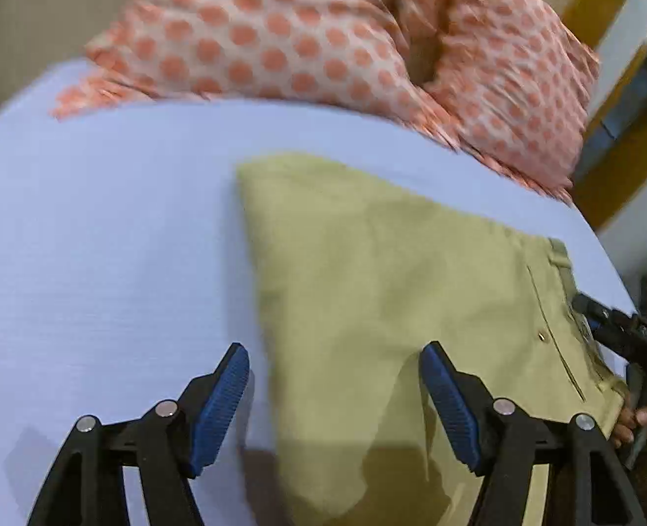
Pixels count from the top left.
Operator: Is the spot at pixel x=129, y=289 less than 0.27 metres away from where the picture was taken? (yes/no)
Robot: Yes.
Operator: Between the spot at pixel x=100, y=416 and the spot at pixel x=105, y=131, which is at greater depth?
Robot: The spot at pixel x=105, y=131.
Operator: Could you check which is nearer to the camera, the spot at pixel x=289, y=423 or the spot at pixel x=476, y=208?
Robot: The spot at pixel x=289, y=423.
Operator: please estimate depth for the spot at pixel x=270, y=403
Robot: About 0.129 metres.
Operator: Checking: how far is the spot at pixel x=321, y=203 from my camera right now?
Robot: About 0.180 metres.
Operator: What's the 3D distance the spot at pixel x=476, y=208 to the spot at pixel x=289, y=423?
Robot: About 0.318 metres.
